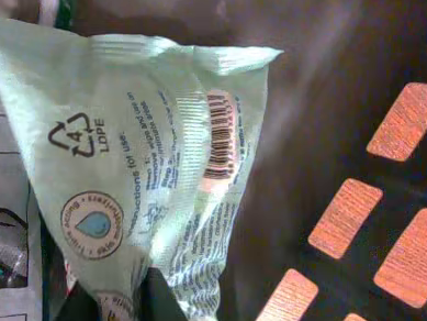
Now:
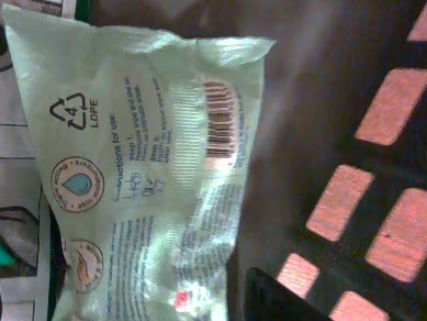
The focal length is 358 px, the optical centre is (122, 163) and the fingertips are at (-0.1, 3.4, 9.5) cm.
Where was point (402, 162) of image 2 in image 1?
[418, 180]
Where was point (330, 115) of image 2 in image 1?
[340, 128]
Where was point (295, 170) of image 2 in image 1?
[298, 183]
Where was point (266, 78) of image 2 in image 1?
[271, 85]
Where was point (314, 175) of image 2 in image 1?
[318, 189]
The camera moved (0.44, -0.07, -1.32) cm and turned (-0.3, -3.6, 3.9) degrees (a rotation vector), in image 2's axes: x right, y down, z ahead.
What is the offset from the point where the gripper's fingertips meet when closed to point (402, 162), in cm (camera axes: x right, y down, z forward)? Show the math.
Same point in image 1: (418, 180)
Lens distortion: small
Corrected for the turn = (418, 180) rotated by (0.3, 3.6, -3.9) degrees = (458, 157)
Shift in x = 458 - 402 = 56 px
Pixels from centre = 458 - 122 = 336 px
Depth = (focal length × move right - pixels from centre × move ahead) / shift = (358 × 0.44 - 336 × (-1.32)) / 56 = (157.52 - (-443.52)) / 56 = 601.04 / 56 = 10.7 cm
Right of the camera ≈ 8.5 cm
Down from the camera ≈ 0.0 cm
Offset = (right, down, depth) - fingertips = (8.5, 0.0, 10.7) - (-0.1, 3.4, 9.5) = (8.6, -3.4, 1.2) cm
Between the fingers? no
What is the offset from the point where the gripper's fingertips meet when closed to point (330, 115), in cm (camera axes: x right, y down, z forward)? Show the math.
Same point in image 1: (340, 128)
Lens distortion: small
Corrected for the turn = (340, 128) rotated by (0.3, 3.6, -3.9) degrees = (369, 108)
Shift in x = 369 - 330 = 39 px
Pixels from centre = 369 - 122 = 247 px
Depth = (focal length × move right - pixels from centre × move ahead) / shift = (358 × 0.44 - 247 × (-1.32)) / 39 = (157.52 - (-326.04)) / 39 = 483.56 / 39 = 12.4 cm
Right of the camera = (x - centre x) × depth / focal length = (330 - 122) × 12.4 / 358 = 7.2 cm
Down from the camera = (y - centre y) × depth / focal length = (115 - 163) × 12.4 / 358 = -1.7 cm
Offset = (right, down, depth) - fingertips = (7.2, -1.7, 12.4) - (-0.1, 3.4, 9.5) = (7.3, -5.1, 2.9) cm
Between the fingers? no
